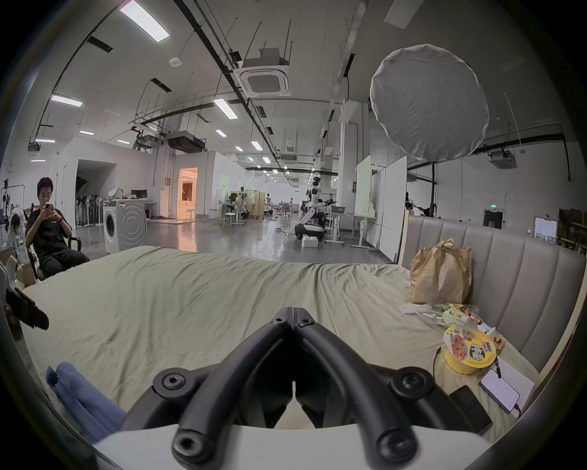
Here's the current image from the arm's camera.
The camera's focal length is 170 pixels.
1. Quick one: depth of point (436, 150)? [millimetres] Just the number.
824
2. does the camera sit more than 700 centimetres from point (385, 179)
Nope.
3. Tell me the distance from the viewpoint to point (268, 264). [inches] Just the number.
37.7
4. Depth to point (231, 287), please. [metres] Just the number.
0.648
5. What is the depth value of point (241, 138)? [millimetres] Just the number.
6762
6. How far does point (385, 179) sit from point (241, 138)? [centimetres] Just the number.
642.8
